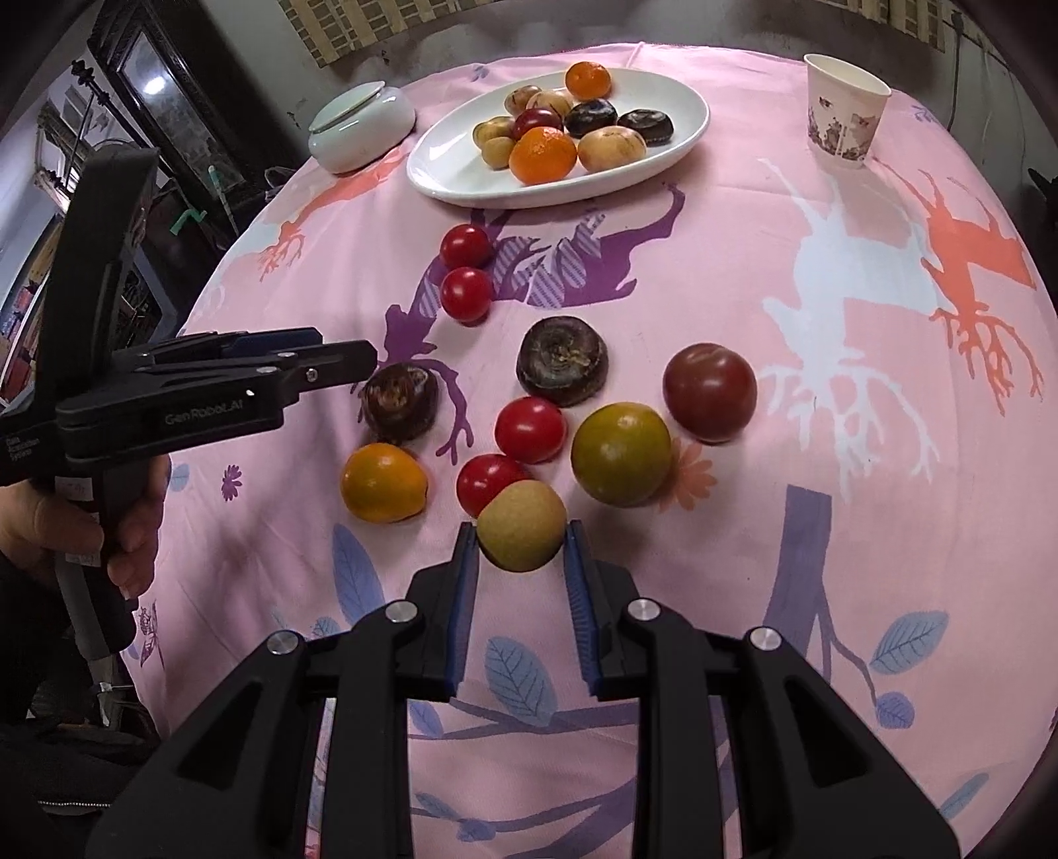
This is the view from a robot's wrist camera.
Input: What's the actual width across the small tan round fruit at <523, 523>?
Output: 2.7 cm
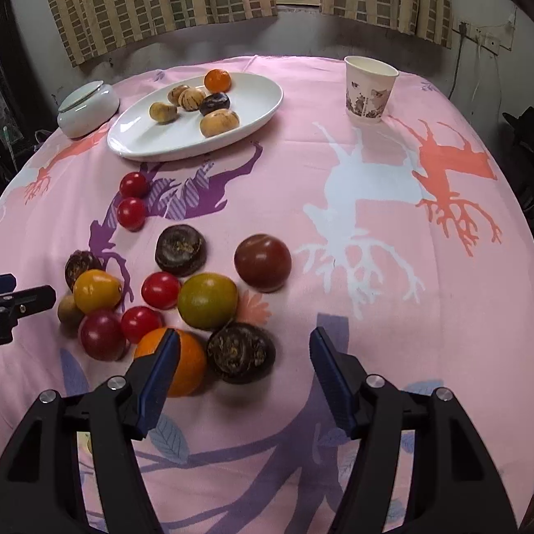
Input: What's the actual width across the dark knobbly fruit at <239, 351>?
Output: 3.9 cm
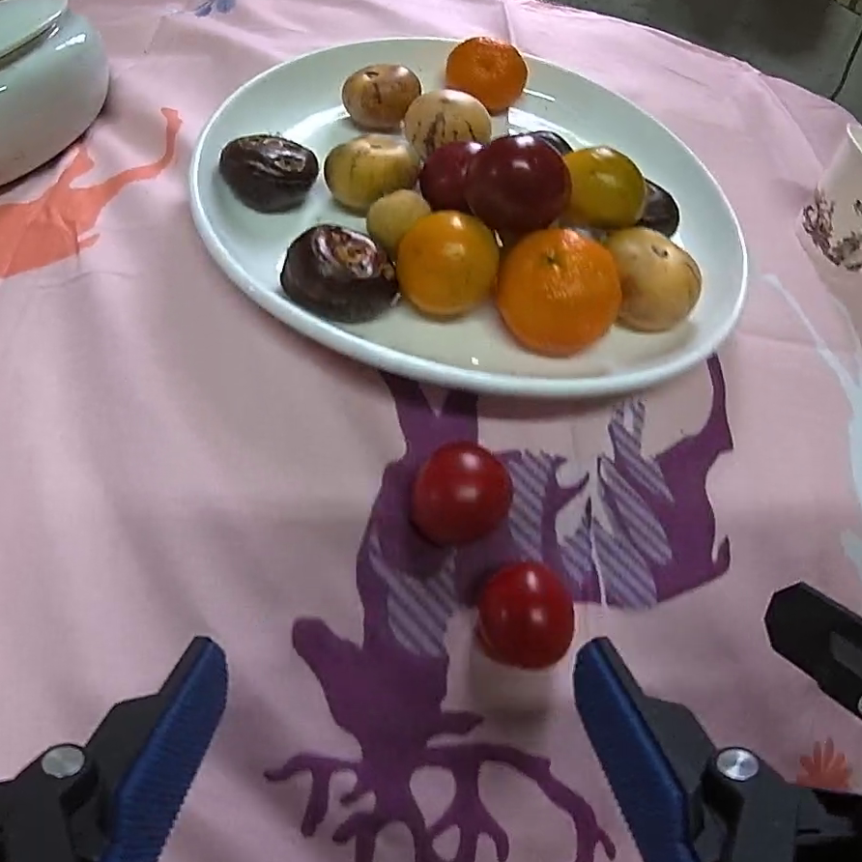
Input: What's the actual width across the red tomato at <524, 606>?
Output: 2.8 cm
